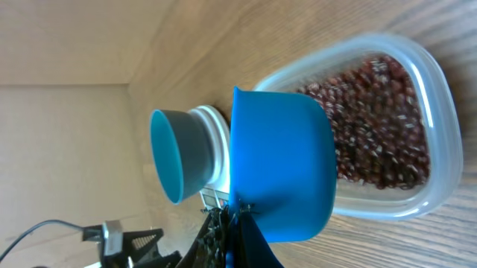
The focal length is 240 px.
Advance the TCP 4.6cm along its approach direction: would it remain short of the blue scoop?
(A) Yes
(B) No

(B)

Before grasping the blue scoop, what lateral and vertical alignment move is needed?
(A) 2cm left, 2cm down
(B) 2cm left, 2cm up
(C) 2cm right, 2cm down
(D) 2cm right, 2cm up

(D)

